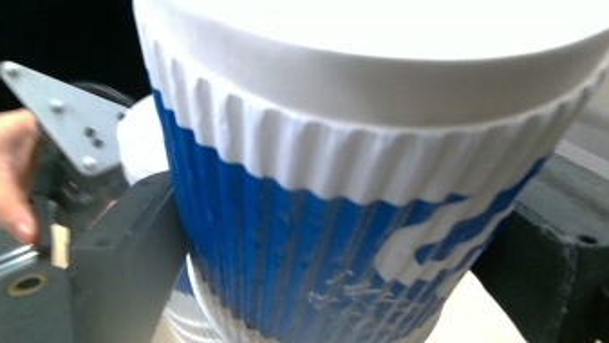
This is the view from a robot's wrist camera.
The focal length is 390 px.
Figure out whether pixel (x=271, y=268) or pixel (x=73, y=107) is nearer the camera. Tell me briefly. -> Pixel (x=271, y=268) is nearer the lens.
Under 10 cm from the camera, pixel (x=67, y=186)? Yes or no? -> no
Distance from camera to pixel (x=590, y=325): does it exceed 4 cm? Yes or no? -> yes
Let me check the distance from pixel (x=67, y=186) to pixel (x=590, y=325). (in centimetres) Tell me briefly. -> They're about 26.4 cm apart.
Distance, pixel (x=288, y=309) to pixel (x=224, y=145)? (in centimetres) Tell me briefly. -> Roughly 3.5 cm in a straight line.
